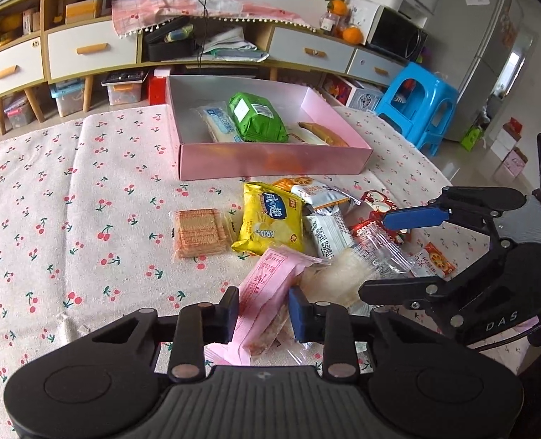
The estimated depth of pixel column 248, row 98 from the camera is 31.8 centimetres.
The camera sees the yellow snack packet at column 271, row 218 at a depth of 22.4 centimetres.
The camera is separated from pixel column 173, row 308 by 17.3 centimetres.
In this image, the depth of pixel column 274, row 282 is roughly 14.4 centimetres.
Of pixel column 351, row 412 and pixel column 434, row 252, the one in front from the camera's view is pixel column 351, row 412.
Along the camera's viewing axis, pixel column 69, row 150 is 24.8 centimetres out.
